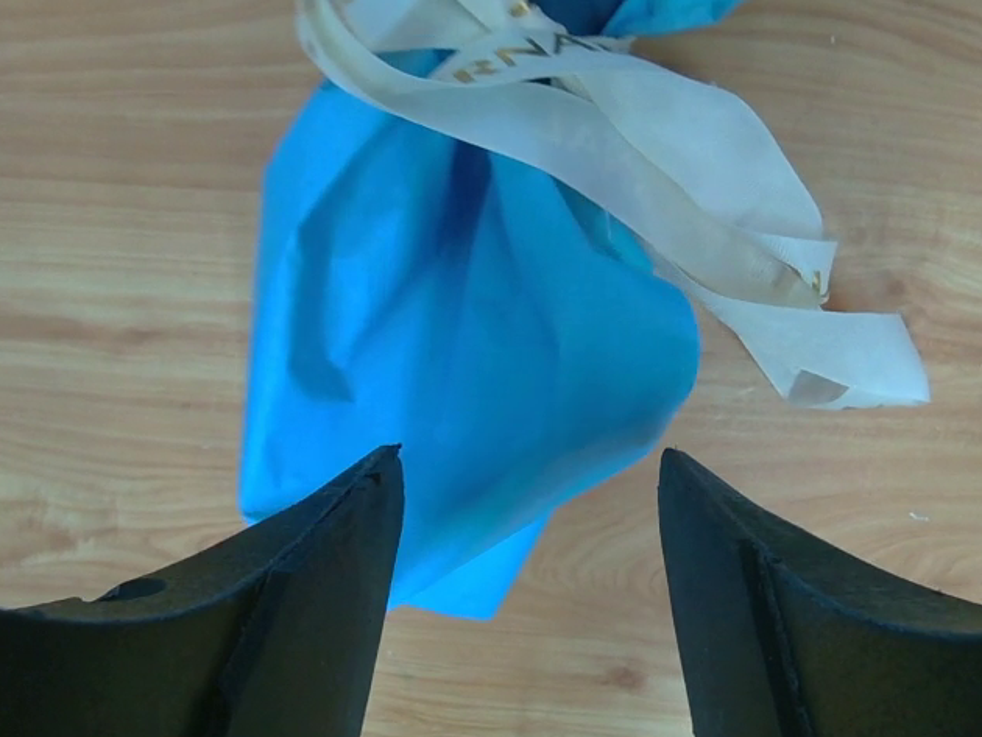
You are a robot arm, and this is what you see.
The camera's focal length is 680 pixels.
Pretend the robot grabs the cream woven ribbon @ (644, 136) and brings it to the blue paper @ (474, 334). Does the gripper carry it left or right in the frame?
left

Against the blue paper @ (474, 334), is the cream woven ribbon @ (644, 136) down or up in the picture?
up

